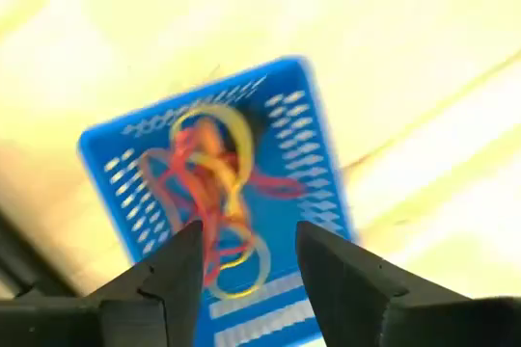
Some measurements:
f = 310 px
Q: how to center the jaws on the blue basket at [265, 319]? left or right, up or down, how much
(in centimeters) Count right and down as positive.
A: 1.7, 9.8
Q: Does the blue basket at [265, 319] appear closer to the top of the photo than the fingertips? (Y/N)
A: N.
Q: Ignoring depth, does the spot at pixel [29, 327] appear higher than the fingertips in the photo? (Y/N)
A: N.
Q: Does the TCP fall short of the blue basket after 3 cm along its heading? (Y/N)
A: Y.
